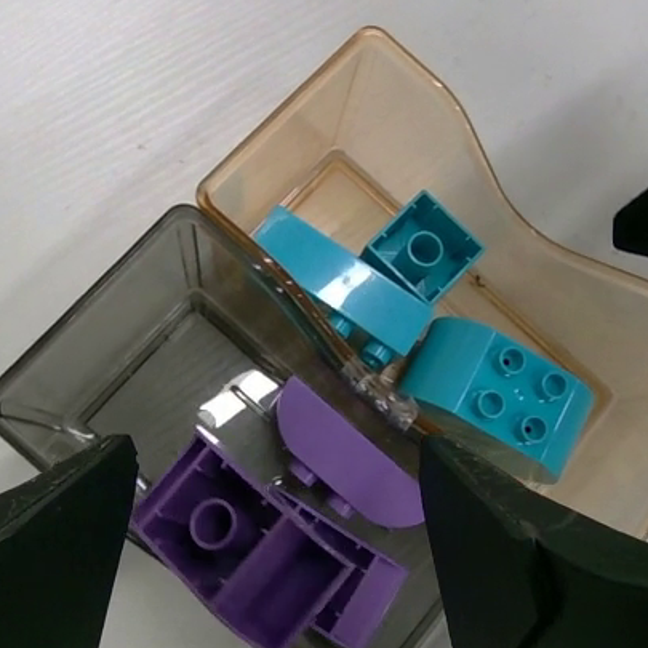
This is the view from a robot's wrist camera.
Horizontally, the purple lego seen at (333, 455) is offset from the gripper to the right.
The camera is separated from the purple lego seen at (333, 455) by 7.7 in.
